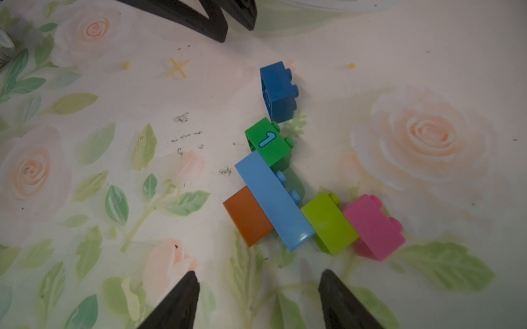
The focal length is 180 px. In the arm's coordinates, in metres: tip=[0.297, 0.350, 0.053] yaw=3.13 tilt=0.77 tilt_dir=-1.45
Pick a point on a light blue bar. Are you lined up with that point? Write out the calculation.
Light blue bar: at (285, 216)
Where the gripper would land if lowered straight down: (267, 264)
Error right in the image ≈ 0.014 m
Error up in the image ≈ 0.029 m
Image right, in the arm's axes = (cos(yaw), sin(yaw)) = (cos(3.13), sin(3.13)) = (-1.000, 0.012)
Image up, in the arm's axes = (-sin(yaw), cos(yaw)) = (-0.012, -1.000)
Move = error right × image right + error up × image up = 0.014 × (-1.000, 0.012) + 0.029 × (-0.012, -1.000) = (-0.014, -0.029) m
Target = tip + move = (0.297, 0.350) + (-0.014, -0.029) = (0.283, 0.321) m
Distance to move = √((-0.014)² + (-0.029)²) = 0.032 m
Lined up (within 0.02 m)? 0.032 ≥ 0.02, so no
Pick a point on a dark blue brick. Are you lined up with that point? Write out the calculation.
Dark blue brick: at (279, 90)
Where the gripper would land if lowered straight down: (267, 264)
Error right in the image ≈ 0.013 m
Error up in the image ≈ 0.117 m
Image right, in the arm's axes = (cos(yaw), sin(yaw)) = (cos(3.13), sin(3.13)) = (-1.000, 0.012)
Image up, in the arm's axes = (-sin(yaw), cos(yaw)) = (-0.012, -1.000)
Move = error right × image right + error up × image up = 0.013 × (-1.000, 0.012) + 0.117 × (-0.012, -1.000) = (-0.014, -0.117) m
Target = tip + move = (0.297, 0.350) + (-0.014, -0.117) = (0.283, 0.233) m
Distance to move = √((-0.014)² + (-0.117)²) = 0.118 m
Lined up (within 0.02 m)? 0.118 ≥ 0.02, so no
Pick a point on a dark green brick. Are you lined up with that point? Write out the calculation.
Dark green brick: at (268, 142)
Where the gripper would land if lowered straight down: (267, 264)
Error right in the image ≈ 0.004 m
Error up in the image ≈ 0.077 m
Image right, in the arm's axes = (cos(yaw), sin(yaw)) = (cos(3.13), sin(3.13)) = (-1.000, 0.012)
Image up, in the arm's axes = (-sin(yaw), cos(yaw)) = (-0.012, -1.000)
Move = error right × image right + error up × image up = 0.004 × (-1.000, 0.012) + 0.077 × (-0.012, -1.000) = (-0.005, -0.077) m
Target = tip + move = (0.297, 0.350) + (-0.005, -0.077) = (0.292, 0.273) m
Distance to move = √((-0.005)² + (-0.077)²) = 0.077 m
Lined up (within 0.02 m)? 0.077 ≥ 0.02, so no
